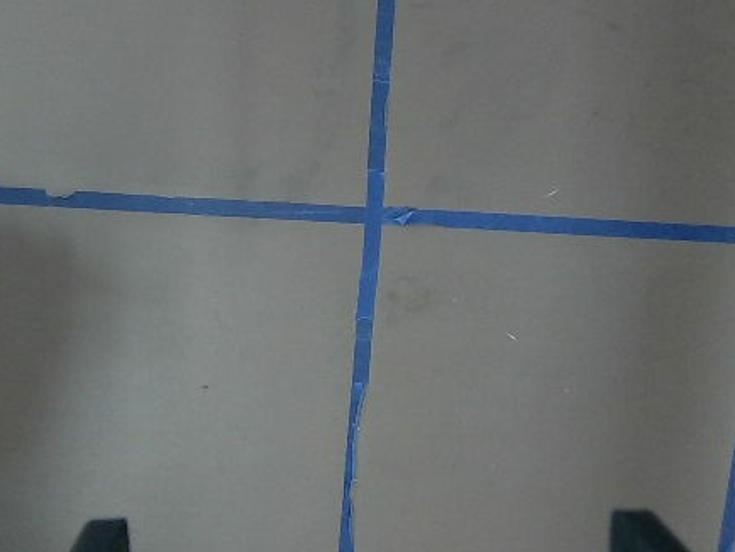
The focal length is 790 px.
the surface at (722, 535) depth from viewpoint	20.3 in
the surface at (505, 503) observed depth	19.6 in
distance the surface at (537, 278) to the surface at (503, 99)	4.2 in
